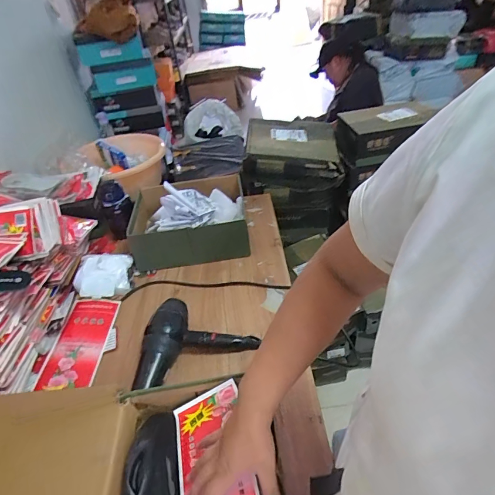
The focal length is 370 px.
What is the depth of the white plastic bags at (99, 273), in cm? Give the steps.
Edge pixels: (72, 283), (130, 282)
True size ≈ 15.1 cm
Size in pixels = √((130 − 72)² + (283 − 282)²) = 58 px
Distance from the camera = focal length × true size ÷ size in pixels = 370 × 15.1 ÷ 58 = 96.3 cm
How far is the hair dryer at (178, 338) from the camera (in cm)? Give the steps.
Edge pixels: (131, 390), (261, 341)
True size ≈ 29.8 cm
Size in pixels = √((261 − 131)² + (390 − 341)²) = 139 px
Distance from the camera = focal length × true size ÷ size in pixels = 370 × 29.8 ÷ 139 = 79.3 cm
